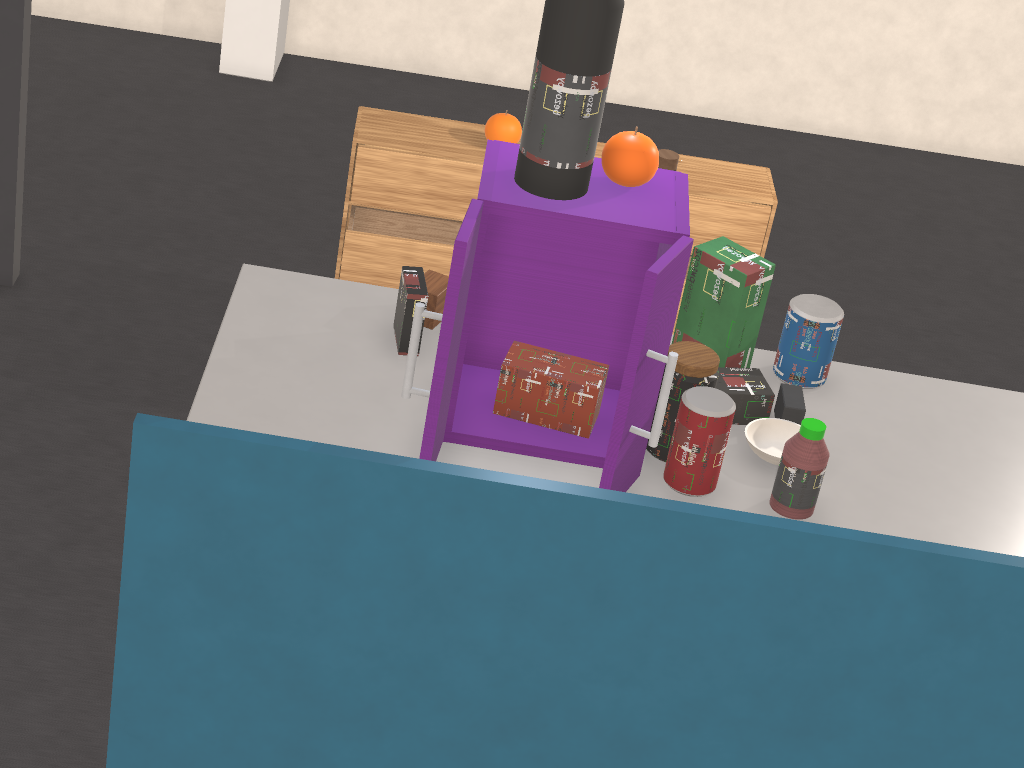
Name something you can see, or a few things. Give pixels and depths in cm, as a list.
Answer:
- bottle (801,471): 248.2 cm
- box (405,306): 266.6 cm

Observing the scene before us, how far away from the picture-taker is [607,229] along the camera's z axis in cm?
238.4

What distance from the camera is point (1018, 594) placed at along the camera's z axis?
85.42 inches

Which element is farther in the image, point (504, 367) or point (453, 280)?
point (504, 367)

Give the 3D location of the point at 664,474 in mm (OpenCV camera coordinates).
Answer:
(186, 110, 2538)

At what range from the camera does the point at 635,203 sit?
2.431 metres

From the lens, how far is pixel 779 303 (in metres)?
5.032

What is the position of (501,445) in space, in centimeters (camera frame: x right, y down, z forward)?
(-1.3, 7.5, 253.8)

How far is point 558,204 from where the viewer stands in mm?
2395

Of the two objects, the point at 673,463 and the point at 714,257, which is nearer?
the point at 673,463

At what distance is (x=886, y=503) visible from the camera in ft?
8.468

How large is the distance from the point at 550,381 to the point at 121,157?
284.5 centimetres

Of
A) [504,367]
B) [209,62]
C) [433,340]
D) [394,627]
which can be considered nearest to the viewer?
[394,627]

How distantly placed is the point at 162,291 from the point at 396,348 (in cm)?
199.2

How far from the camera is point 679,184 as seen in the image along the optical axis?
2.496m

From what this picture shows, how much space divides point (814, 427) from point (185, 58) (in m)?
3.621

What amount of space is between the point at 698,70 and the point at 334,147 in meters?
1.143

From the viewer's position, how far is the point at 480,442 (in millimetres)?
2538
